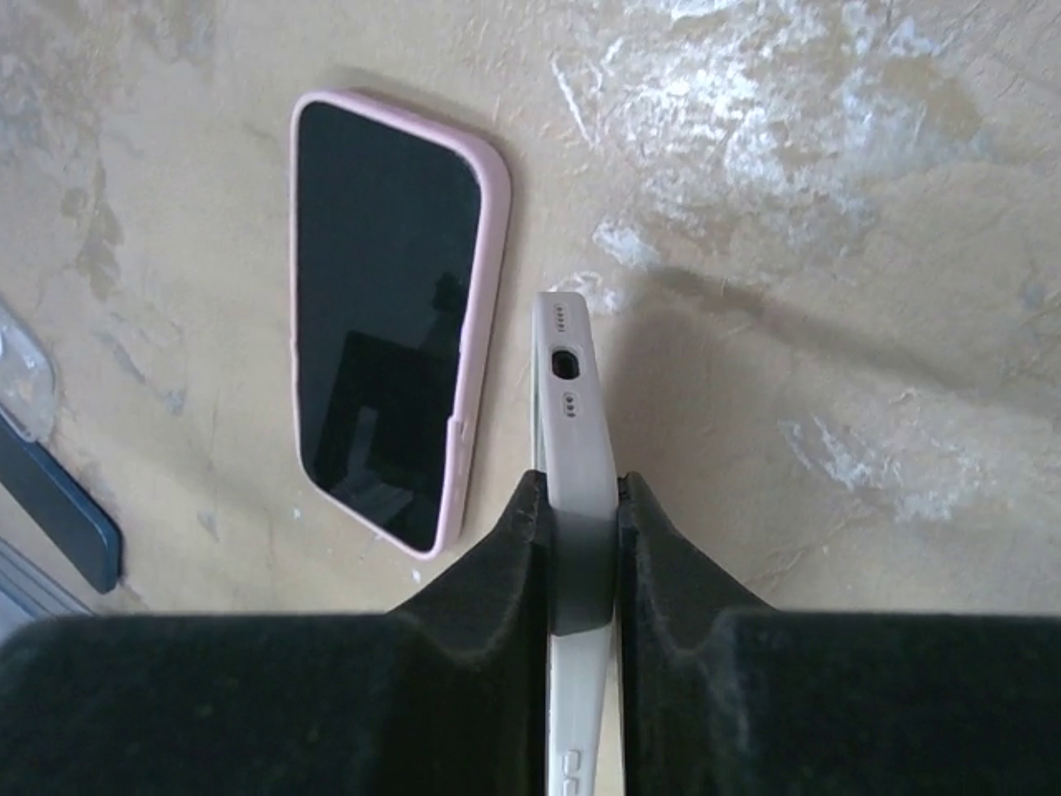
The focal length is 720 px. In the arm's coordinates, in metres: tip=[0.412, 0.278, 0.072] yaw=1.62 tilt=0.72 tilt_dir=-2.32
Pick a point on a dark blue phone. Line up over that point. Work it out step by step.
Dark blue phone: pixel (77, 523)
Spot straight below the gripper: (697, 397)
Offset right in the image ≈ -0.408 m
Offset up in the image ≈ -0.167 m
Image right, in the arm's axes = (cos(yaw), sin(yaw)) = (cos(1.62), sin(1.62)) = (-0.049, 0.999)
Image up, in the arm's axes = (-sin(yaw), cos(yaw)) = (-0.999, -0.049)
Move = offset right * image right + offset up * image up = -0.408 * (-0.049, 0.999) + (-0.167) * (-0.999, -0.049) = (0.187, -0.399) m
New position = tip + move = (0.412, 0.278) + (0.187, -0.399) = (0.599, -0.121) m
Length of the move = sqrt(0.187^2 + (-0.399)^2) = 0.441 m
Lined up to begin with (within 0.02 m)? 0.441 >= 0.02, so no
